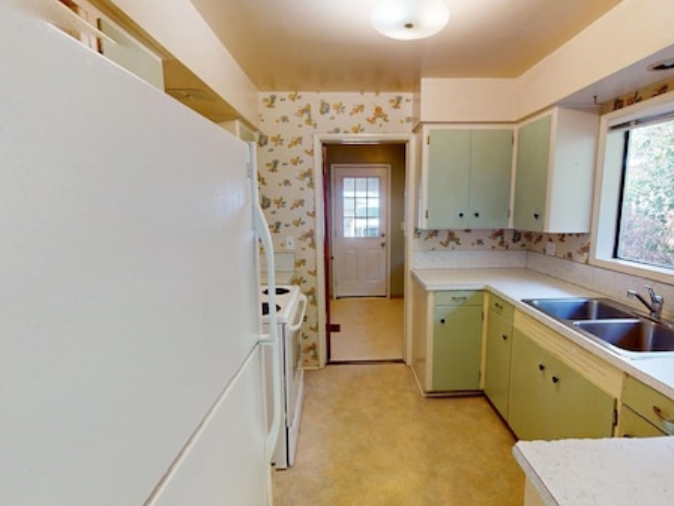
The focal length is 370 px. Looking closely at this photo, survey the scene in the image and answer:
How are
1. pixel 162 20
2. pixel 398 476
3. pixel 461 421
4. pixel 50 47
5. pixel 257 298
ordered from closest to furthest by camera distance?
pixel 50 47 → pixel 257 298 → pixel 162 20 → pixel 398 476 → pixel 461 421

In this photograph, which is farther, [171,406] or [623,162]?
[623,162]

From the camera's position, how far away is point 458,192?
2.81 meters

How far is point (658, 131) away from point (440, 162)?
1.31 m

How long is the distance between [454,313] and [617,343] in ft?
3.32

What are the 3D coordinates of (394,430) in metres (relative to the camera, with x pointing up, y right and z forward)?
(-1.16, 0.38, 2.38)

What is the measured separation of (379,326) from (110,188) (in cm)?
415

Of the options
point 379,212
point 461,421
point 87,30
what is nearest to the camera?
point 87,30

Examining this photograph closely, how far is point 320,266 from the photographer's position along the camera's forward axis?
10.6 ft

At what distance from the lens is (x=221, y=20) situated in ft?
6.38

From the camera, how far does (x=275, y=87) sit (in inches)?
119

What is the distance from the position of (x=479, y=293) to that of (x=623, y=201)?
1.06 m

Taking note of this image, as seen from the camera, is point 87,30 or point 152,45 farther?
point 152,45

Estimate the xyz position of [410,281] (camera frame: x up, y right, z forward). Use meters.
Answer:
(-0.25, 0.66, 3.19)

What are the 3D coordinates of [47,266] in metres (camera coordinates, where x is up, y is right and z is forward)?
(-0.01, -0.30, 0.41)

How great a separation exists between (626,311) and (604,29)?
1433 millimetres

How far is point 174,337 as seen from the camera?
67 cm

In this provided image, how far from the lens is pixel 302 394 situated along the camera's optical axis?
2.78m

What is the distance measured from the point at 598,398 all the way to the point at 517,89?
221 centimetres

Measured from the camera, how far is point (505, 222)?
2815 millimetres

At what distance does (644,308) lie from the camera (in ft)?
6.12

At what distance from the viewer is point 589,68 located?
1.85 m

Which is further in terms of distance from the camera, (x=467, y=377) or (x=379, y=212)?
(x=379, y=212)
